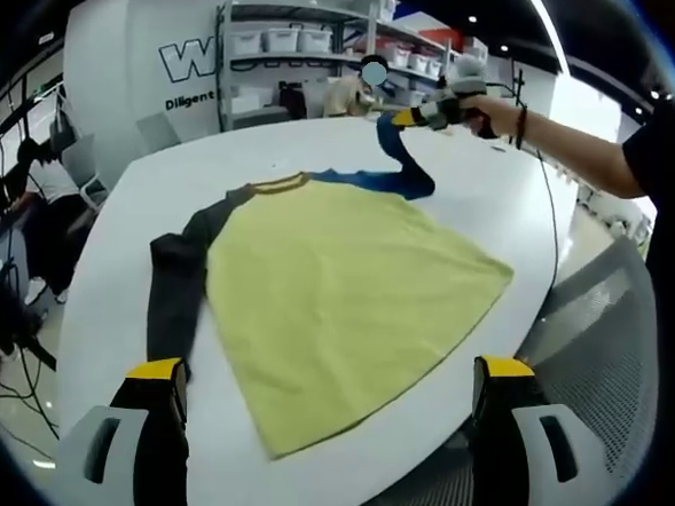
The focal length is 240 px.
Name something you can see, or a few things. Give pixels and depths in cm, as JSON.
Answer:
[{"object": "white table", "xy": [303, 140], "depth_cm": 74.5}, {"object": "shirt", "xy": [343, 290], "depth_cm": 26.2}]

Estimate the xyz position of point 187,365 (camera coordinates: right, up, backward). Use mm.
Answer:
(-139, -105, -177)

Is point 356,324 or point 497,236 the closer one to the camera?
point 356,324

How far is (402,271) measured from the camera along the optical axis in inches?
11.37

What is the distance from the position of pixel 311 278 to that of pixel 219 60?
8.625ft

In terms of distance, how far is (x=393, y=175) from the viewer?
50.0cm

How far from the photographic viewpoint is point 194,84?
1.664m

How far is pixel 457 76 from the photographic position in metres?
0.276

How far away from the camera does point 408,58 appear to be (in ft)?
7.470

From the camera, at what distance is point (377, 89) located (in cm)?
285.7

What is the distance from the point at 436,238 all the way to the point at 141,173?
2.777 ft

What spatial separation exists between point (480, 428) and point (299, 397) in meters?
0.147

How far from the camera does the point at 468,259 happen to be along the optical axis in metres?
0.314

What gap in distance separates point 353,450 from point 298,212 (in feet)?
1.076

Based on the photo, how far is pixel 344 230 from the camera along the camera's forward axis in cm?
34.6

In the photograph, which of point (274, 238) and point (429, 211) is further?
point (429, 211)

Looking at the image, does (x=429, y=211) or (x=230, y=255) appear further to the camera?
(x=429, y=211)

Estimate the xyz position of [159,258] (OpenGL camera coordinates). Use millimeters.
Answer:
(-231, -6, -256)
